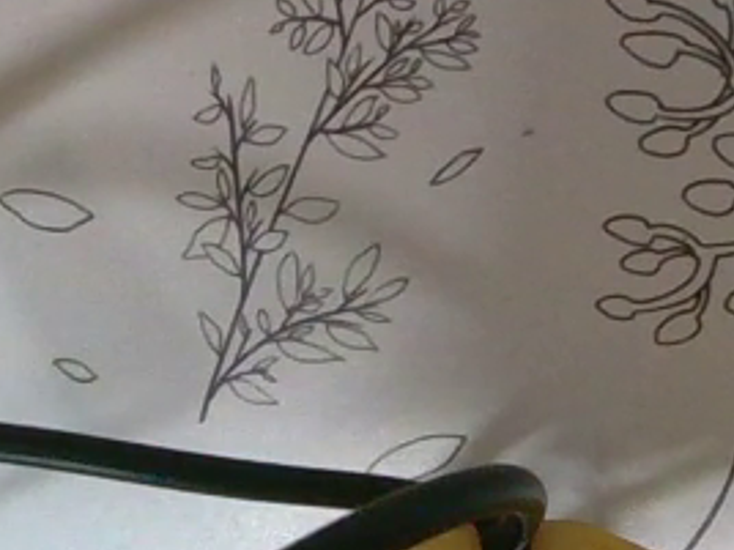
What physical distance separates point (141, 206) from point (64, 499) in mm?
36

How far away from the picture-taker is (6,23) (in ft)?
0.35

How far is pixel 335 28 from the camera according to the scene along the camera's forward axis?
0.10 meters

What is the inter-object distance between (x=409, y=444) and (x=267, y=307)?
0.02 m

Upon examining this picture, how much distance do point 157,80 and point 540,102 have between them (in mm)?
37

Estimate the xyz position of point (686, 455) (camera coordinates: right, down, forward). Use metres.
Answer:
(0.032, 0.018, 0.105)

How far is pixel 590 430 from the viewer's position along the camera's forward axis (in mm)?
106

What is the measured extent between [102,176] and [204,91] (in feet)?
0.05

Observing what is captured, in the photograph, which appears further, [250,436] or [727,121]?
[250,436]

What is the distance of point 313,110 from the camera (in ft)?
0.33

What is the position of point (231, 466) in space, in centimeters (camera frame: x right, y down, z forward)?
(-1.4, 1.9, 11.5)

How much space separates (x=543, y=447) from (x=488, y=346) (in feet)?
0.04

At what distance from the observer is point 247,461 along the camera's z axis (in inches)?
4.51

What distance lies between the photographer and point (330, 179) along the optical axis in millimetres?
103

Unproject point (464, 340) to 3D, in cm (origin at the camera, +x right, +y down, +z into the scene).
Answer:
(1.0, 0.6, 10.6)

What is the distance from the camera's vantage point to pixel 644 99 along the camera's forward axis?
0.09 meters

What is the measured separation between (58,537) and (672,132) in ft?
0.27

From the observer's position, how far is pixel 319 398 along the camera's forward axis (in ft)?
0.37

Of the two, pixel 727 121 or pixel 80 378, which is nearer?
pixel 727 121

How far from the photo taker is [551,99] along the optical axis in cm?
9.5
